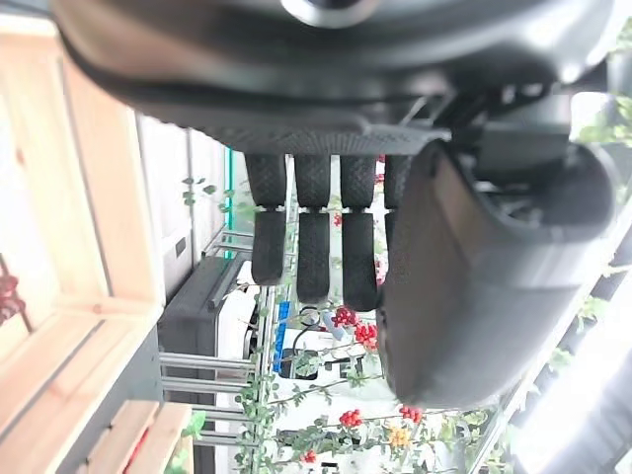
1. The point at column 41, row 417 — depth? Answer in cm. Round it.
30
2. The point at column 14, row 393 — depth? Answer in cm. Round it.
31
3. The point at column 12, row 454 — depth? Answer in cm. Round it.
27
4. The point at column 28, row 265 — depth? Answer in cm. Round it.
35
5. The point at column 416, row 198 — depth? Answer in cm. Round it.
6
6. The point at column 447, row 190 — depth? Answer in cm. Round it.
5
